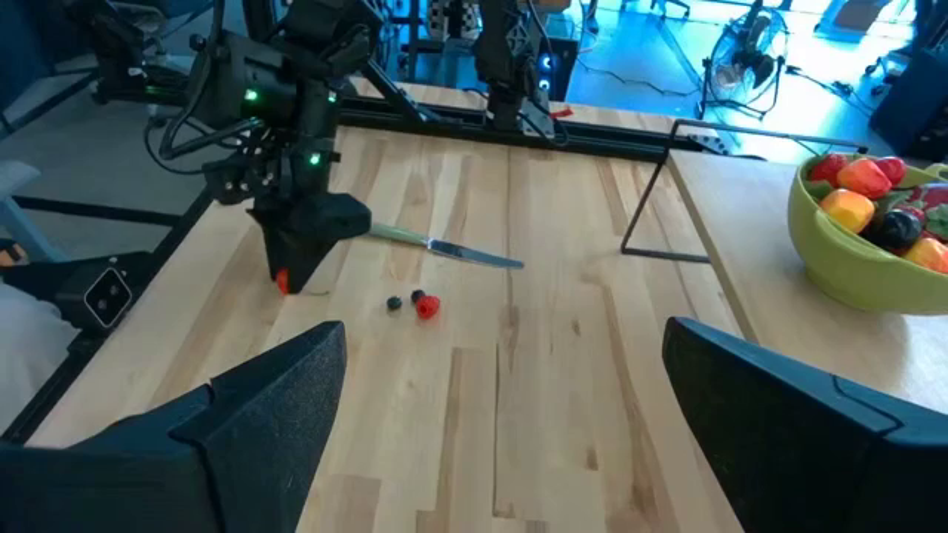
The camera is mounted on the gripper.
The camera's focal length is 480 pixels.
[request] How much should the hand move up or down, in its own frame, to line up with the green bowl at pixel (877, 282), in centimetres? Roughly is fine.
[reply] down by 6
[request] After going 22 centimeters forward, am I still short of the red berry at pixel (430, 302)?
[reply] yes
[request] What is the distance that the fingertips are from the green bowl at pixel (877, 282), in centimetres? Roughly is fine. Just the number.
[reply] 31
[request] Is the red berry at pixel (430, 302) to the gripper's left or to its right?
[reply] left
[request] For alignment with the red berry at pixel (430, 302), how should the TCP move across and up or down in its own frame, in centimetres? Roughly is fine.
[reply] left by 5; down by 15
